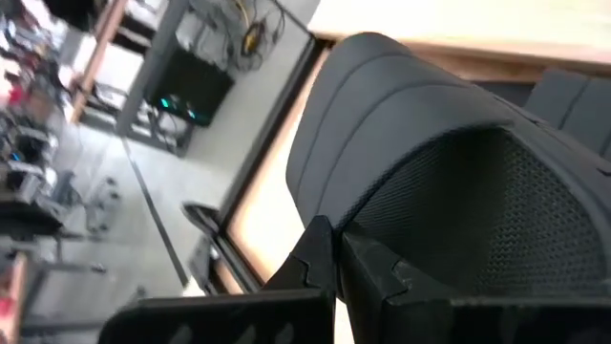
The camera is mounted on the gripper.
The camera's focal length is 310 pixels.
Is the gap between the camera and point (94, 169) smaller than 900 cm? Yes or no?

Yes

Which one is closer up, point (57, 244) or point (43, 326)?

Point (43, 326)

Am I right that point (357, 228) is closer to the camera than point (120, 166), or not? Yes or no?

Yes

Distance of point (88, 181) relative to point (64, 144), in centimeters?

54 cm

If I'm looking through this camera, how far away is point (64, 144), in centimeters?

396 cm

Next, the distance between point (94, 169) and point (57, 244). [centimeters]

114 cm

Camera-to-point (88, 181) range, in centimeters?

411 cm

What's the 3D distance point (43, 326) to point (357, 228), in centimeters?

302 cm

